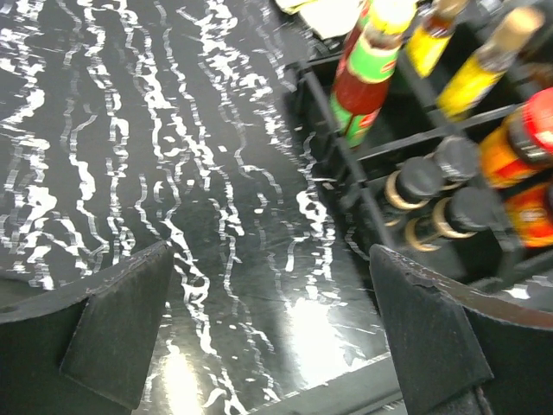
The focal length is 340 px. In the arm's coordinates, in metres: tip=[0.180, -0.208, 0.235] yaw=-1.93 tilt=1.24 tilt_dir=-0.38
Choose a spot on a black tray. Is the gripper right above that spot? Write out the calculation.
Black tray: pixel (492, 259)
Going straight down, the gripper lands at: (264, 306)
Error right in the image ≈ 0.225 m
Error up in the image ≈ 0.040 m
Image right, in the arm's axes = (cos(yaw), sin(yaw)) = (cos(-1.93), sin(-1.93)) = (-0.352, -0.936)
Image up, in the arm's axes = (-sin(yaw), cos(yaw)) = (0.936, -0.352)
Move = error right * image right + error up * image up = 0.225 * (-0.352, -0.936) + 0.040 * (0.936, -0.352) = (-0.042, -0.225) m
Target = tip + move = (0.180, -0.208) + (-0.042, -0.225) = (0.138, -0.433) m
Distance to move = sqrt((-0.042)^2 + (-0.225)^2) = 0.229 m
Lined up (within 0.02 m)? 0.229 >= 0.02, so no
